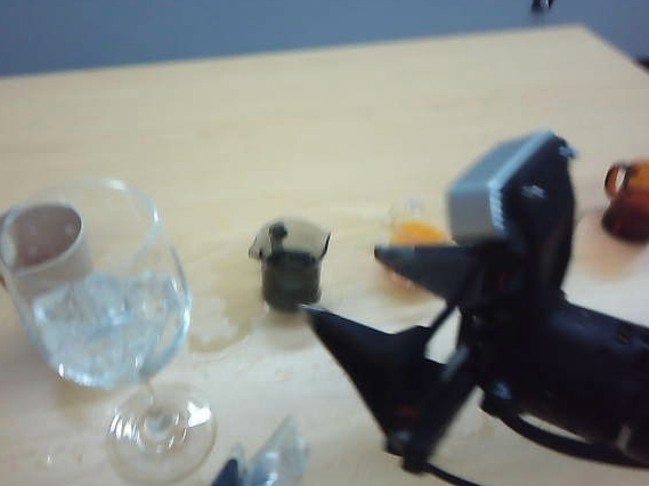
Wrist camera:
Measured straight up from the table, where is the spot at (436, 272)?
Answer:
Approximately 0.142 m.
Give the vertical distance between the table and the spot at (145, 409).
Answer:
Approximately 0.000 m.
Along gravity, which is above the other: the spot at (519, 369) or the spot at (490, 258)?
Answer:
The spot at (490, 258).
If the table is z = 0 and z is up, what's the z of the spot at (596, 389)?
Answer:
Approximately 0.160 m.
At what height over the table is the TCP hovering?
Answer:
Approximately 0.252 m.
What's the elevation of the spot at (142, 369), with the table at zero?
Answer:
Approximately 0.131 m.
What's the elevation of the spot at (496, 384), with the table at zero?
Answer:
Approximately 0.143 m.
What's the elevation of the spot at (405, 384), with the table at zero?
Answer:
Approximately 0.155 m.
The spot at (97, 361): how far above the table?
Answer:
Approximately 0.141 m.
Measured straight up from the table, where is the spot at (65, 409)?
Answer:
Approximately 0.000 m.
